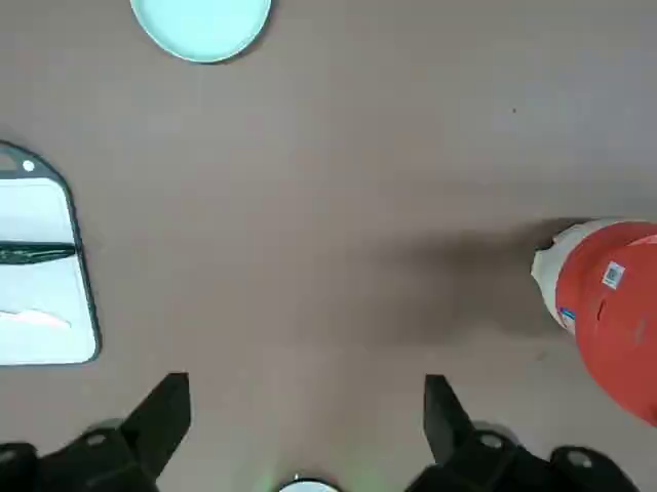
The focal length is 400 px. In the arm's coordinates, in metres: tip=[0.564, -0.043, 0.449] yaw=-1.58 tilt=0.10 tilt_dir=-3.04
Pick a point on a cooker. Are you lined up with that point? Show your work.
Cooker: pixel (616, 319)
Spot straight below the gripper: (326, 216)
Error right in the image: about 0.307 m
Error up in the image: about -0.079 m
Image right, in the arm's axes = (cos(yaw), sin(yaw)) = (cos(-1.58), sin(-1.58)) = (-0.009, -1.000)
Image up, in the arm's axes = (-sin(yaw), cos(yaw)) = (1.000, -0.009)
Move = error right * image right + error up * image up = 0.307 * (-0.009, -1.000) + (-0.079) * (1.000, -0.009) = (-0.082, -0.306) m
New position = tip + move = (0.564, -0.043) + (-0.082, -0.306) = (0.482, -0.349) m
Length of the move = sqrt((-0.082)^2 + (-0.306)^2) = 0.317 m
Lined up (within 0.02 m)? 0.317 >= 0.02, so no
